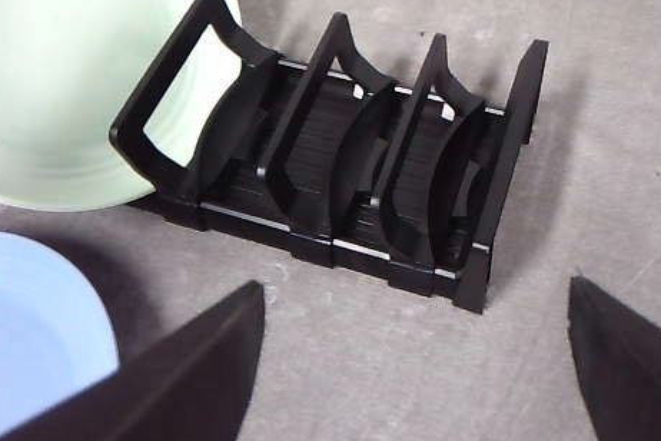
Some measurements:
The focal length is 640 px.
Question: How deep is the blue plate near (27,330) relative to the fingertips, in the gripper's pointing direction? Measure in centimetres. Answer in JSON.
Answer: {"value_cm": 17.0}

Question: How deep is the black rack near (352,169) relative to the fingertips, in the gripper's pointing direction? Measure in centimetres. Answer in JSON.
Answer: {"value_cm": 22.3}

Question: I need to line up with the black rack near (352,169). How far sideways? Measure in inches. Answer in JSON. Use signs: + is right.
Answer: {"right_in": -1.3}

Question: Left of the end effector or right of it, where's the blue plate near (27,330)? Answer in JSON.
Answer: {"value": "left"}

